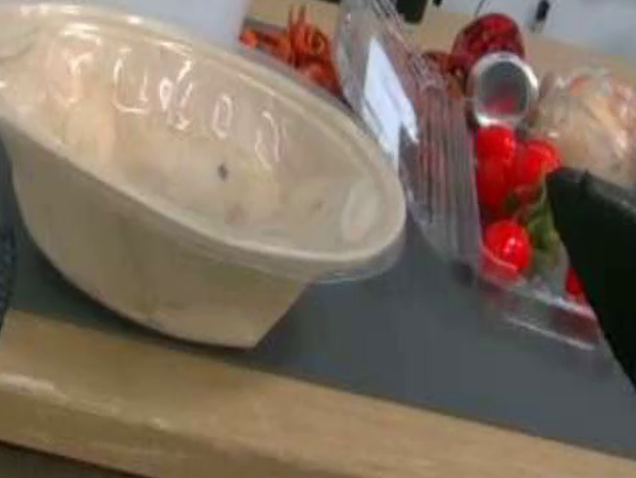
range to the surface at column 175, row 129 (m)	0.308
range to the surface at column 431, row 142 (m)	0.420
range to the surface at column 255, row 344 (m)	0.273
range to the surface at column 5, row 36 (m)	0.270
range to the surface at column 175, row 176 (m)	0.302
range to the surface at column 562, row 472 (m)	0.275
